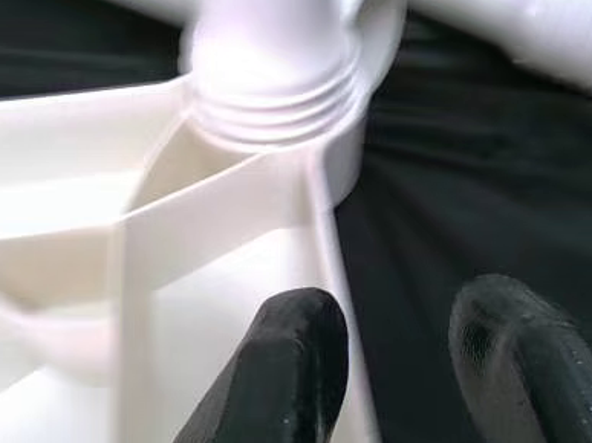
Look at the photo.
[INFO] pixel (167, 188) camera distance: 194 millimeters.
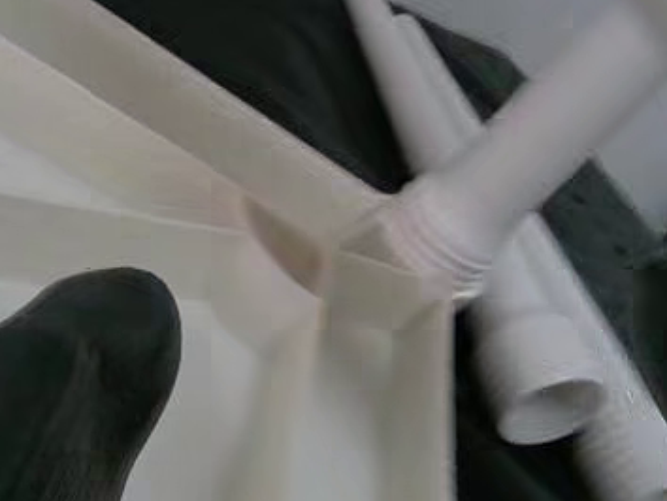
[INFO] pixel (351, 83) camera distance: 492 millimeters.
